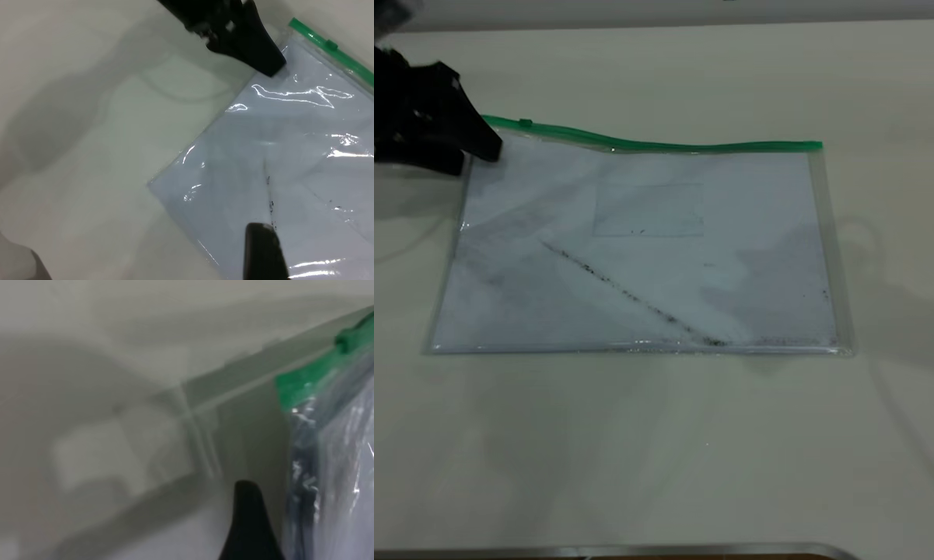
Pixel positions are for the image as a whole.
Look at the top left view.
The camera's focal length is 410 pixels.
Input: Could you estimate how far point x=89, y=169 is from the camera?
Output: 0.482 meters
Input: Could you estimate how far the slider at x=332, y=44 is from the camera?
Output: 0.420 meters
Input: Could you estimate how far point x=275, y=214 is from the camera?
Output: 0.379 meters
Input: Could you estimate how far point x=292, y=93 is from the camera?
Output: 0.420 meters
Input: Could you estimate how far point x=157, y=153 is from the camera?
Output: 0.454 meters
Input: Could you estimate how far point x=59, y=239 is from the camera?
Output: 0.458 meters
